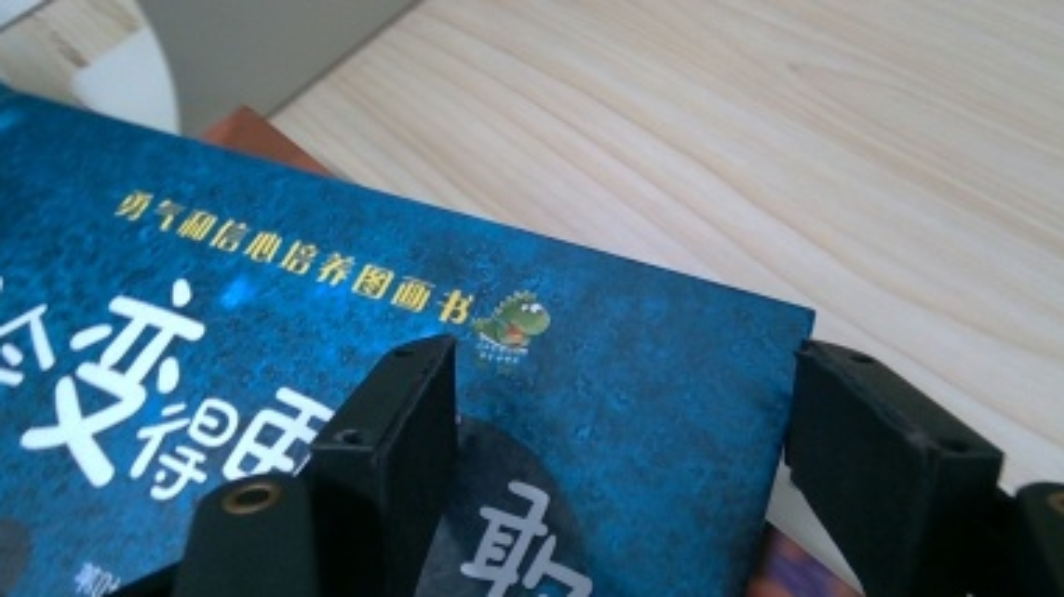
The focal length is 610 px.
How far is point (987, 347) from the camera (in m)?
0.146
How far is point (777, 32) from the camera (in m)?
0.202
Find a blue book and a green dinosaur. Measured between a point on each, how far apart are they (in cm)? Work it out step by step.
Blue book: pixel (205, 283), depth ≈ 11.2 cm
Green dinosaur: pixel (520, 319), depth ≈ 10.4 cm
Gap in the image plane ≈ 6.0 cm
Depth gap = 11.2 - 10.4 = 0.8 cm
Total distance = sqrt(gap in the image plane^2 + depth gap^2) = sqrt(6.0^2 + 0.8^2) = 6.1 cm
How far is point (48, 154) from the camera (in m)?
0.141
